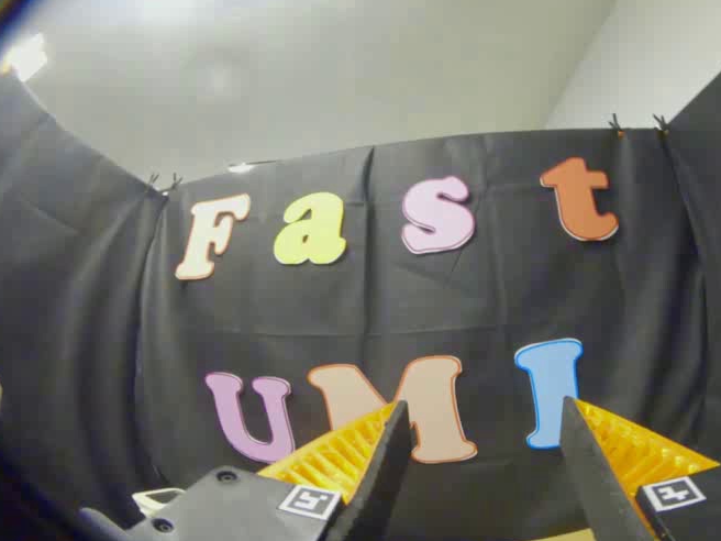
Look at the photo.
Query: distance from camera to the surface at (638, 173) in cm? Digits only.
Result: 76.7
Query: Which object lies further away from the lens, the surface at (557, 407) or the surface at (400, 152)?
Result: surface at (400, 152)
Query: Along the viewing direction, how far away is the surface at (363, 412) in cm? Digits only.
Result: 82.2
